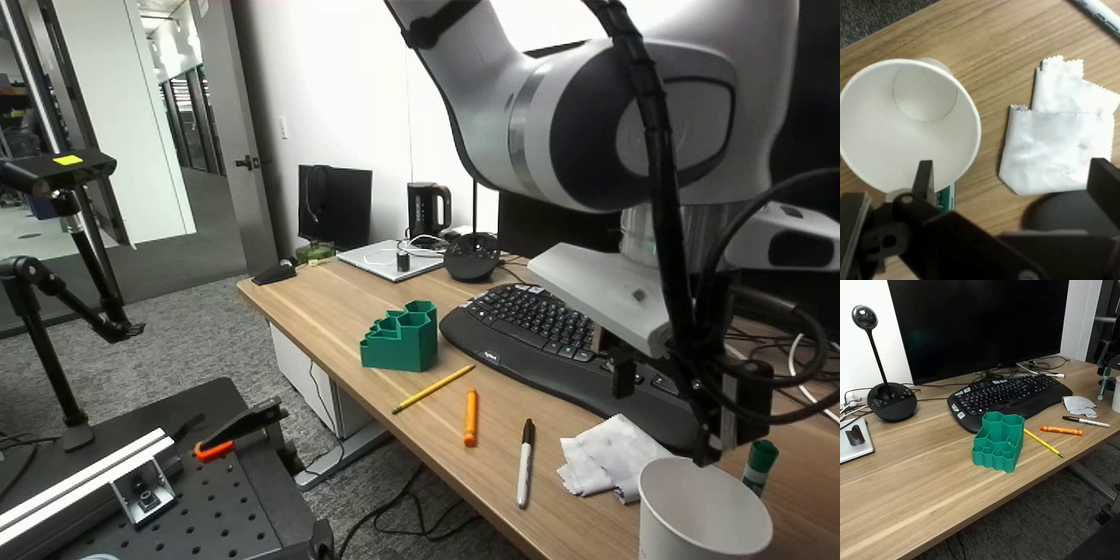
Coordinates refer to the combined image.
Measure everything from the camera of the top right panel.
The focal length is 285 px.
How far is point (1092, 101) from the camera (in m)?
0.263
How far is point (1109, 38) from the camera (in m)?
0.245
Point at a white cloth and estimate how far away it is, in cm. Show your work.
Pixel: (1058, 148)
Edge pixels: (1048, 192), (1074, 60)
Size in pixels = √((1074 - 1048)² + (192 - 60)²) = 135 px
True size ≈ 13.0 cm
Depth = focal length · true size / size in pixels = 285 · 13.0 / 135 = 27.4 cm
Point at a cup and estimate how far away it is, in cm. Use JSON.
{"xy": [902, 128], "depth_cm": 24.8}
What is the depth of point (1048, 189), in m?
0.291
